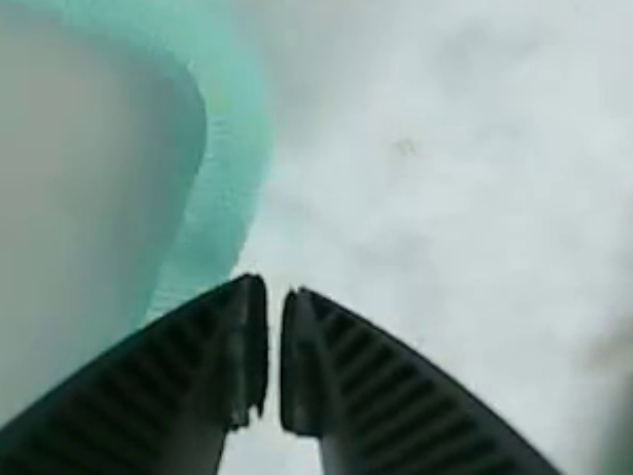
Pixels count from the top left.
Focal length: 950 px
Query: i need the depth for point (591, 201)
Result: 0.146 meters
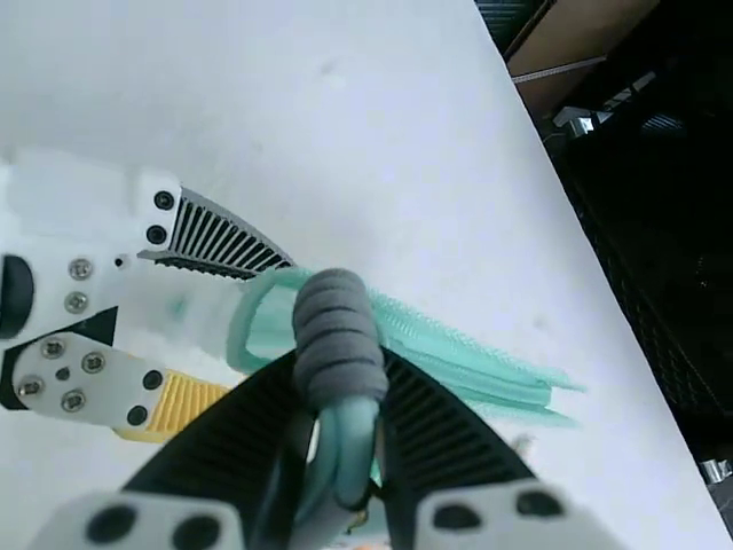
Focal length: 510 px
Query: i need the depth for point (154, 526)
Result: 0.072 meters
